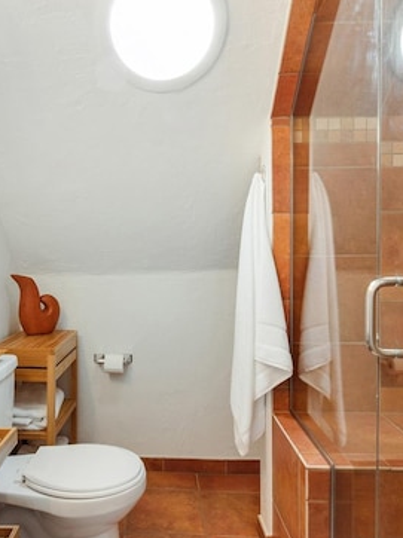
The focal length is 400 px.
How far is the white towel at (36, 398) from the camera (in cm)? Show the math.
Opposite edges: (14, 400), (63, 400)
Physical span ≈ 21.9 cm
Apparent span = 63 - 14 = 49 px
Depth = focal length * physical span / apparent span = 400 * 21.9 / 49 = 178.8 cm
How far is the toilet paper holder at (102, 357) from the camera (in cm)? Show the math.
Opposite edges: (93, 360), (133, 360)
Physical span ≈ 22.1 cm
Apparent span = 133 - 93 = 40 px
Depth = focal length * physical span / apparent span = 400 * 22.1 / 40 = 221.0 cm
